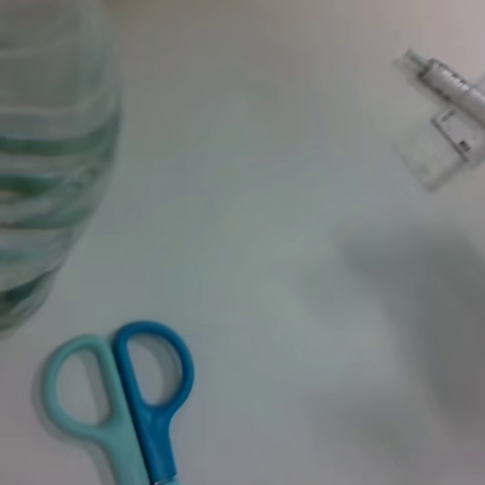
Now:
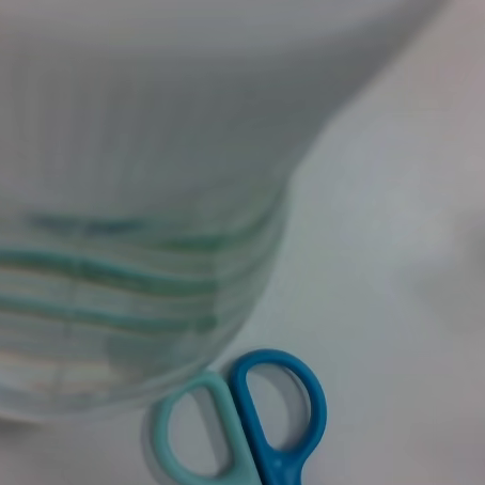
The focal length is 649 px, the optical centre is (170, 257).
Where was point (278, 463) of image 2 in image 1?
[149, 416]
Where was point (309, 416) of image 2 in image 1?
[179, 377]
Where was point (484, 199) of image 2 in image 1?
[332, 215]
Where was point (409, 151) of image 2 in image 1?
[273, 173]
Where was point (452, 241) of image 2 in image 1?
[305, 247]
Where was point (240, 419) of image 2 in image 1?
[120, 377]
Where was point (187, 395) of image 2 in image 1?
[75, 356]
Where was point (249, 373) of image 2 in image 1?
[130, 341]
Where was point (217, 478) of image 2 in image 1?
[97, 426]
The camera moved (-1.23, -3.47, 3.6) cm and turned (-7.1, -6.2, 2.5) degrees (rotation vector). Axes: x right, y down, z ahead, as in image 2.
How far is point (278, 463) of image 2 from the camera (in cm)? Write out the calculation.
In image 1: (149, 416)
Lens distortion: small
Without the rotation = (149, 416) rotated by (7.1, 6.2, -2.5) degrees = (224, 332)
Disparity in y = 332 - 463 = -131 px
Pixels from centre = 332 - 257 = 75 px
Depth = (focal length * move down - pixels from centre * move ahead) / disparity = (649 * (-3.47) - 75 * 3.6) / (-131) = (-2252.03 - 270) / (-131) = -2522.03 / (-131) = 19.3 cm
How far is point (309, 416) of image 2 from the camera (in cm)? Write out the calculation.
In image 1: (179, 377)
Lens distortion: small
Without the rotation = (179, 377) rotated by (7.1, 6.2, -2.5) degrees = (252, 294)
Disparity in y = 294 - 416 = -122 px
Pixels from centre = 294 - 257 = 37 px
Depth = (focal length * move down - pixels from centre * move ahead) / disparity = (649 * (-3.47) - 37 * 3.6) / (-122) = (-2252.03 - 133.2) / (-122) = -2385.23 / (-122) = 19.6 cm
